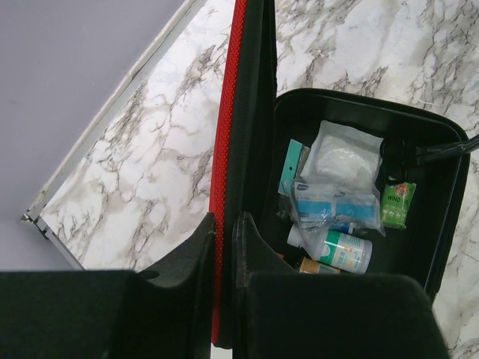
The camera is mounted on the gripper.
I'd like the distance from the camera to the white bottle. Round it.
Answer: 35 cm or so.
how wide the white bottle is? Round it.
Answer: Approximately 4 cm.
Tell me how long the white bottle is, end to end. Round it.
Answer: Looks like 10 cm.
